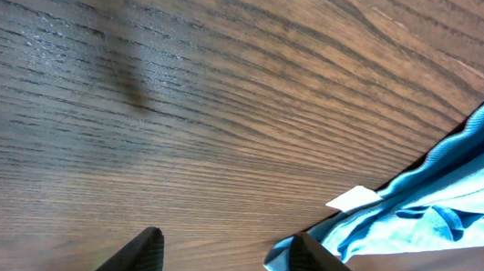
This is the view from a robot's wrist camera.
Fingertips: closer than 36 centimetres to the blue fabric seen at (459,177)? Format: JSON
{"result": true}
